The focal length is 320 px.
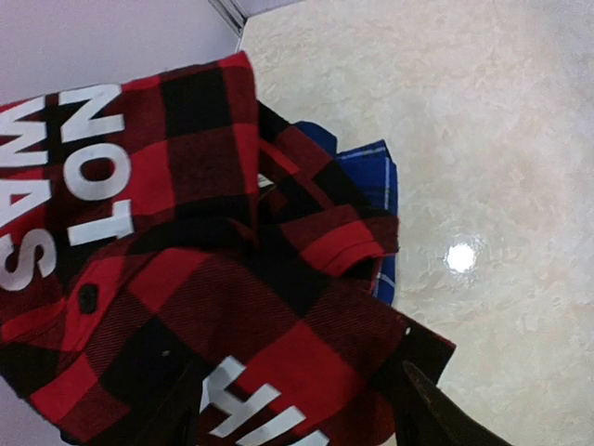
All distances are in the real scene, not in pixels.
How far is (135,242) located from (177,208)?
0.043 metres

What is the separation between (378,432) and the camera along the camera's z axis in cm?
10.7

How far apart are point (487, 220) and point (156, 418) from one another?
29.9cm

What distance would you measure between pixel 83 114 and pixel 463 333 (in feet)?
1.078

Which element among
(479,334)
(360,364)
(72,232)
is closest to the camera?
(360,364)

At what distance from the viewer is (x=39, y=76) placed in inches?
9.51

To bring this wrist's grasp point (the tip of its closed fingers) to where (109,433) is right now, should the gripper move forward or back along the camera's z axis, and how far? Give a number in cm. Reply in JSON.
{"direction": "back", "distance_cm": 4.2}

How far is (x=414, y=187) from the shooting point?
30.3 cm

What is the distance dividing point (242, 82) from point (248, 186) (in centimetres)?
6.3

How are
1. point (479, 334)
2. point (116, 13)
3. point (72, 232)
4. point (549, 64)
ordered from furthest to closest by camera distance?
point (116, 13) > point (549, 64) > point (479, 334) > point (72, 232)

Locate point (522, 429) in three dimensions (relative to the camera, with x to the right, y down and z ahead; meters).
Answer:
(0.206, 0.190, 0.189)

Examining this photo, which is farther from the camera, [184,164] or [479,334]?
[479,334]

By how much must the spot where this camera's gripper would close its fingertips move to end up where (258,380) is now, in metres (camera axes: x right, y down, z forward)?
(-0.014, 0.009, 0.017)

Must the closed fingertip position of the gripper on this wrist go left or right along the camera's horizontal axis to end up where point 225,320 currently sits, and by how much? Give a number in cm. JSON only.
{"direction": "left", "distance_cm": 2.5}

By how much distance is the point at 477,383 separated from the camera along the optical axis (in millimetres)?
224

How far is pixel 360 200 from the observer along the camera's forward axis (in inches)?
8.04

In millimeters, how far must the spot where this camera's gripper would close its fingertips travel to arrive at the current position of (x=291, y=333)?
18

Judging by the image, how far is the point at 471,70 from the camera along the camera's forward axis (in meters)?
0.307

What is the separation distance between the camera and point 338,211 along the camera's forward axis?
0.503 ft

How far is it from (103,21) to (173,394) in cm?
43.7

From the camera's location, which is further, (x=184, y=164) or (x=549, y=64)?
(x=549, y=64)

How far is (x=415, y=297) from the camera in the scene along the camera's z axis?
0.273 metres

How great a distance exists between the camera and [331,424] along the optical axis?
10.8 cm

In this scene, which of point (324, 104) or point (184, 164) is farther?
point (324, 104)

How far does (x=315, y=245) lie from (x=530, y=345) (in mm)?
235

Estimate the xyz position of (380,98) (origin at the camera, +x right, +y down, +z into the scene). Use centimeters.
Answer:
(10.1, -14.2, 34.8)

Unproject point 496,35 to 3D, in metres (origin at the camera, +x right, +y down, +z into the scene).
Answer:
(0.258, -0.233, 0.302)
